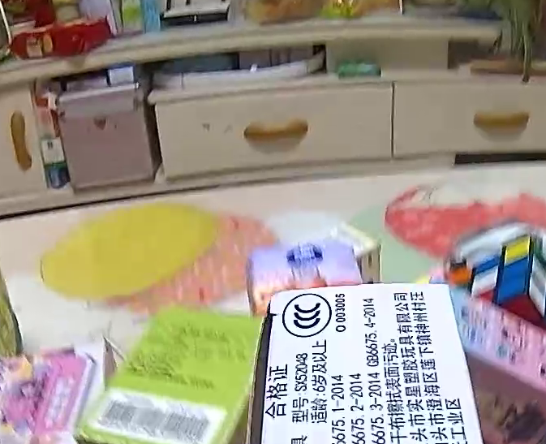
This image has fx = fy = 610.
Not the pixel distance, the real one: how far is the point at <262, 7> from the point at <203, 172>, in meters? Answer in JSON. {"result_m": 0.39}
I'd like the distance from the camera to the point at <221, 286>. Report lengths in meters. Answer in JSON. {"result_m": 0.38}
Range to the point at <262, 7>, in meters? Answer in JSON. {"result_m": 1.26}
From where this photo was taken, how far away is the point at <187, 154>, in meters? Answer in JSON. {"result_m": 1.35}
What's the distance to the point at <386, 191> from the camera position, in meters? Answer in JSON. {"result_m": 0.49}
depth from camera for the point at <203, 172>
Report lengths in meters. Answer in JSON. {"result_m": 1.37}
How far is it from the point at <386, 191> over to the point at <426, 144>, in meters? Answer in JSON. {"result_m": 0.87}
